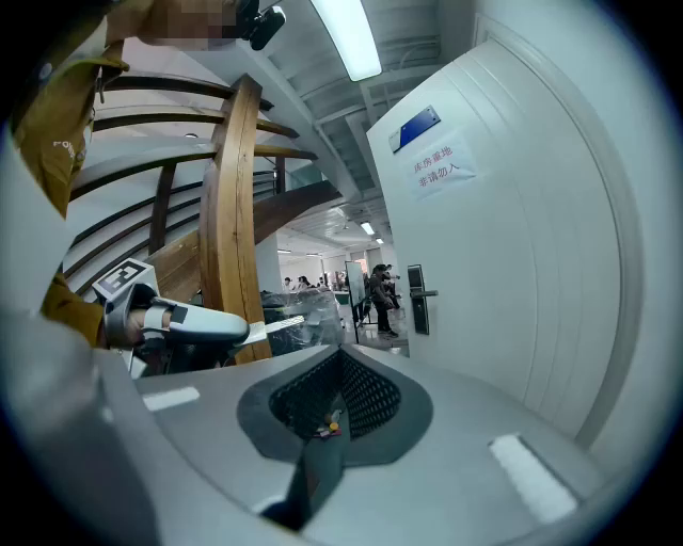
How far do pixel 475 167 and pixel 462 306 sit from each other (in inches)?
21.21

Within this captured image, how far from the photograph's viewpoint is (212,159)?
46.1 cm

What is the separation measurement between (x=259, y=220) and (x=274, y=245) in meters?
1.90

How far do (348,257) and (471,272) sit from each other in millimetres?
4090

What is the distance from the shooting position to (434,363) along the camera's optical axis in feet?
2.16

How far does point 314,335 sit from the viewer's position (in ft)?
3.16

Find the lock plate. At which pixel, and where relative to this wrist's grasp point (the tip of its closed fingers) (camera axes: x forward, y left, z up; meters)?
(417,299), offset (0.620, -0.373, -0.086)

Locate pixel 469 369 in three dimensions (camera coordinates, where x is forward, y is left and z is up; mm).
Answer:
(522, -550, -429)

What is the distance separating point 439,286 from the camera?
2.088ft

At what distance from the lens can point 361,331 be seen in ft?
11.54

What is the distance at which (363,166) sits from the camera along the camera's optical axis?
189.0 cm

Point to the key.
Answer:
(276, 324)

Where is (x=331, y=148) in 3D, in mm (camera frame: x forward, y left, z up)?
(1254, 92, 1100)

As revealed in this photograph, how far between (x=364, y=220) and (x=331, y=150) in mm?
2101

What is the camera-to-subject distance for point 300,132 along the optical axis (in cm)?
102.4

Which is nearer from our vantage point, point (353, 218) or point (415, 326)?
point (415, 326)

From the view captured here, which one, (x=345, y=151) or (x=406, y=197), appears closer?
(x=406, y=197)

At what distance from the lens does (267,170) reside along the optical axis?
2.49 meters

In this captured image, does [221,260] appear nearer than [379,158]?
Yes
